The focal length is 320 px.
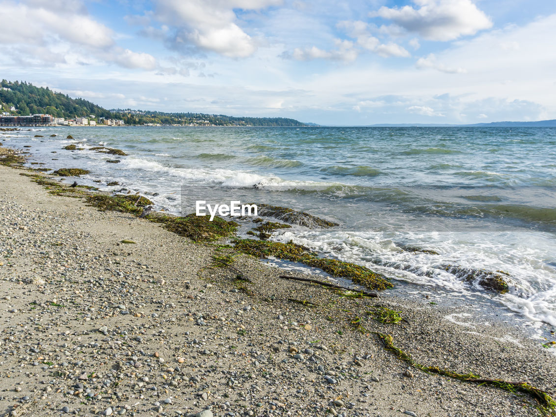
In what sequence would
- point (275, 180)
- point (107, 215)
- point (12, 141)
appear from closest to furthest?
point (107, 215)
point (275, 180)
point (12, 141)

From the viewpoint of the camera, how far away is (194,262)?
802cm

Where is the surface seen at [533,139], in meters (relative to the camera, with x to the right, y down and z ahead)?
(44.39, -11.98, 56.08)

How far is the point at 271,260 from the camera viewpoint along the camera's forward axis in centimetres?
860

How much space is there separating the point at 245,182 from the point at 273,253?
35.4 ft

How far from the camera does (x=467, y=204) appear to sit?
48.2 ft

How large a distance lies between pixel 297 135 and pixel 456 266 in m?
74.3

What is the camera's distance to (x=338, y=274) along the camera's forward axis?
7707 mm

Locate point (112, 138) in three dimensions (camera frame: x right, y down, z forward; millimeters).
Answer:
(-34498, -14698, 66459)

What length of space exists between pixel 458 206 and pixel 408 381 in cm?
1200

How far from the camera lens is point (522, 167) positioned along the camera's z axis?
24709 millimetres

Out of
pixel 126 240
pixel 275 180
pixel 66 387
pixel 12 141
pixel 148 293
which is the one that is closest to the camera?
pixel 66 387

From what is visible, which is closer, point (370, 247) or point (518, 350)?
point (518, 350)

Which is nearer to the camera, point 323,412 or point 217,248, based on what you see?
point 323,412

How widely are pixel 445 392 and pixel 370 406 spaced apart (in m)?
1.10

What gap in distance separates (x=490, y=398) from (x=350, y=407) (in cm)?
189

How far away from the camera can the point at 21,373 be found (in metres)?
3.81

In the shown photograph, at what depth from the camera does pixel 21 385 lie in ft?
11.9

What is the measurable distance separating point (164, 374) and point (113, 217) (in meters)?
8.82

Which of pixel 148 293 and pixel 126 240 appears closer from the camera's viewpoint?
pixel 148 293

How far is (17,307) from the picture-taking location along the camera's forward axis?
5.18m

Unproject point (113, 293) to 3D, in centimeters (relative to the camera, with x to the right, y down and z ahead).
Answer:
(-311, 160, 603)

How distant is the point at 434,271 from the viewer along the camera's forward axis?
310 inches
